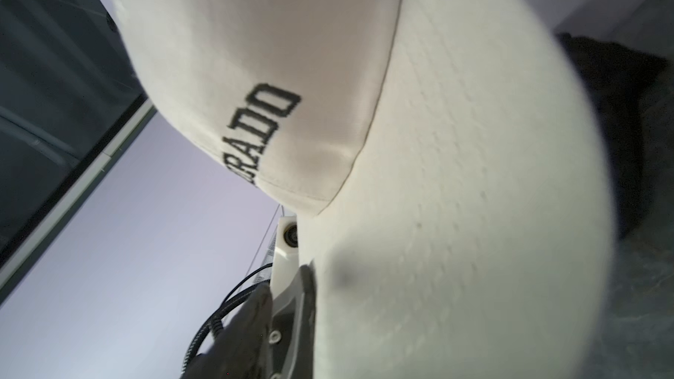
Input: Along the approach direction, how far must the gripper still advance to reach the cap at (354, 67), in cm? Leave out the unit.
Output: 1.1
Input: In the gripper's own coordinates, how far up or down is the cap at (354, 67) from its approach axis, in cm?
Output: up: 7.7
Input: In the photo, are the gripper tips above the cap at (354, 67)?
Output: no
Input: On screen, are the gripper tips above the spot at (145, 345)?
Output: yes
